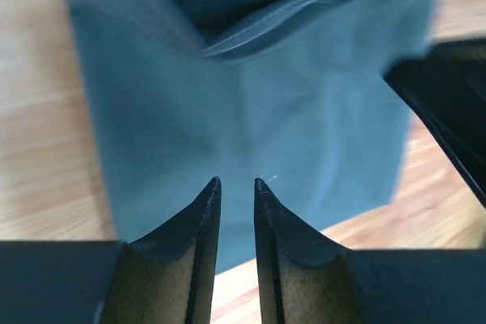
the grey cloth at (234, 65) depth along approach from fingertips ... 5.0 cm
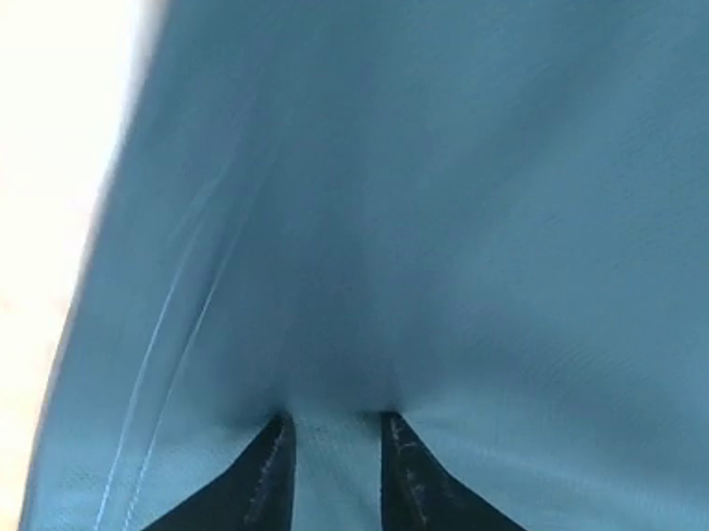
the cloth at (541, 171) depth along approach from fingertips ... 1.6 cm
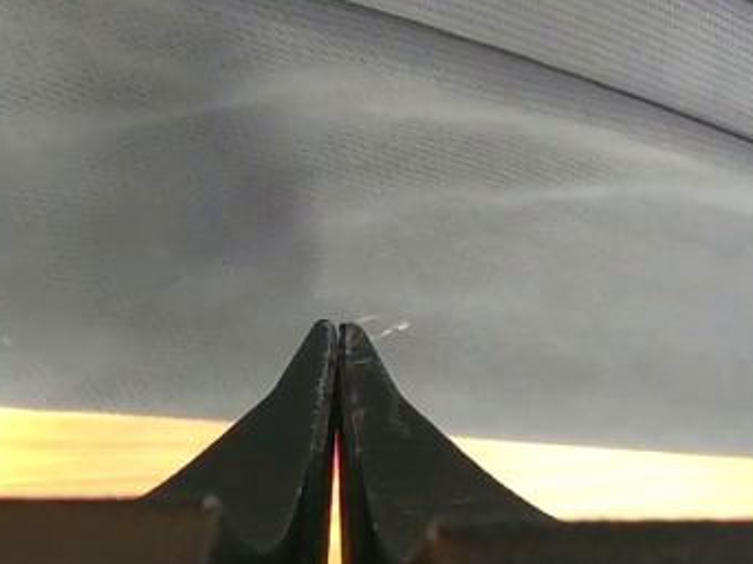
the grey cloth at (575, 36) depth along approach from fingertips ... 2.9 cm
